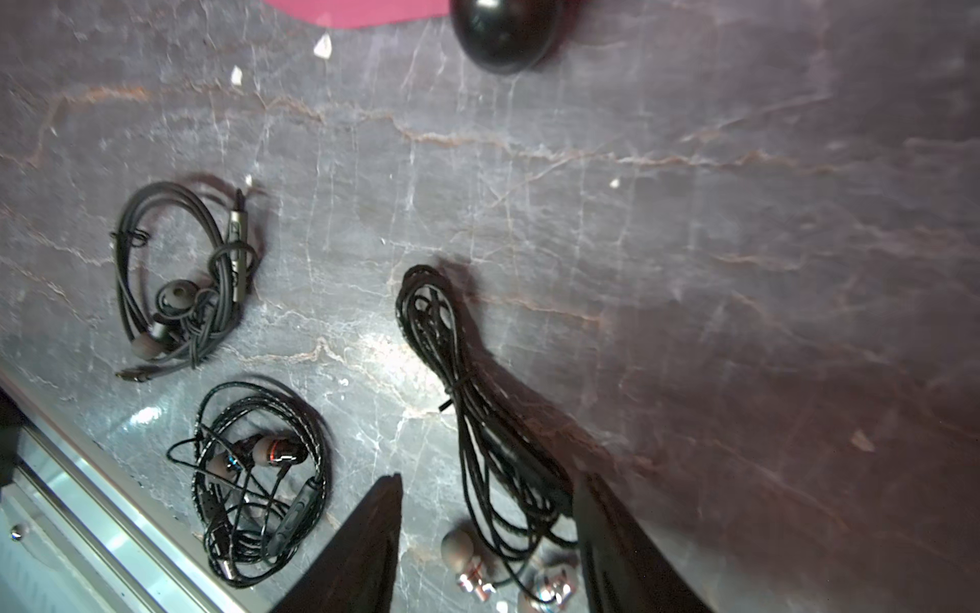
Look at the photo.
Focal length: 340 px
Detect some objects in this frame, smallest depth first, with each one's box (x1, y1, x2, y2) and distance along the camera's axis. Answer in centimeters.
1. black round object: [450, 0, 564, 74], 8.9 cm
2. black wired earphones: [396, 265, 577, 604], 11.0 cm
3. black wired earphones: [112, 182, 258, 382], 15.6 cm
4. black wired earphones: [166, 381, 332, 588], 16.4 cm

